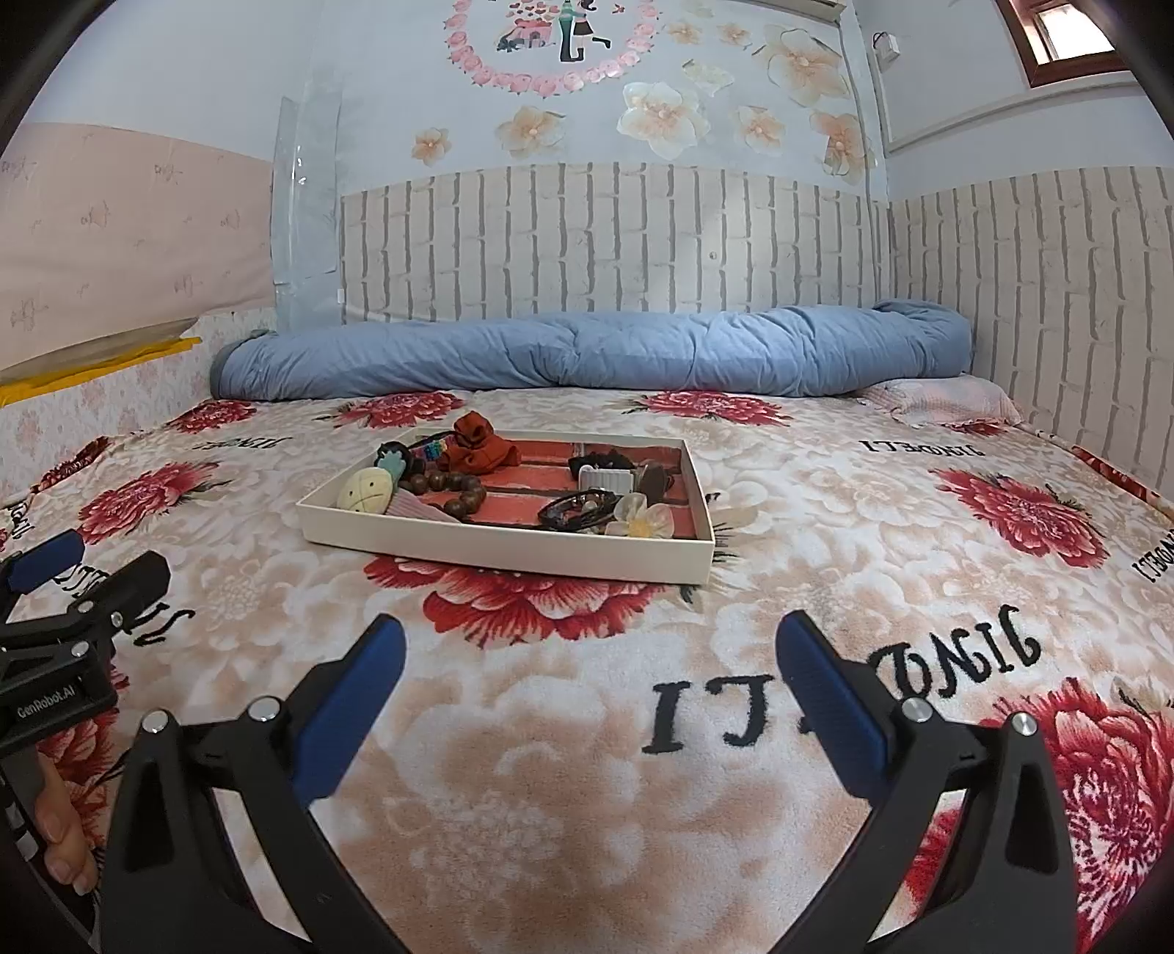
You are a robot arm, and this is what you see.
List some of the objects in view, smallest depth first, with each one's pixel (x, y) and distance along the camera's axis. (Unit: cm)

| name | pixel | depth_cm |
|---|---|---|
| white shallow tray | [672, 561] | 29.7 |
| translucent flower hair clip | [634, 517] | 33.5 |
| cream round plush toy | [369, 490] | 33.6 |
| black hair tie | [576, 512] | 37.1 |
| brown bead bracelet | [472, 493] | 39.3 |
| orange fabric scrunchie | [476, 449] | 48.7 |
| pink pillow | [964, 398] | 74.5 |
| blue rolled quilt | [819, 350] | 86.1 |

